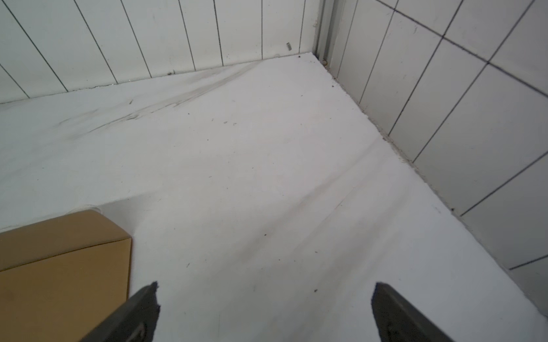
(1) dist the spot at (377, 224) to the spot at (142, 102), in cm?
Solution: 35.2 centimetres
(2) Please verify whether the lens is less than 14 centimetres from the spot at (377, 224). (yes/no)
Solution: No
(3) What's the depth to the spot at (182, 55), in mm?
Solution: 362 millimetres
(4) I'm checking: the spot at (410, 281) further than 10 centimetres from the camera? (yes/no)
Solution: Yes
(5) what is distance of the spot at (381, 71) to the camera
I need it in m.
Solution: 0.311 metres
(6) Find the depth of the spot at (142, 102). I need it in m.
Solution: 0.326 metres
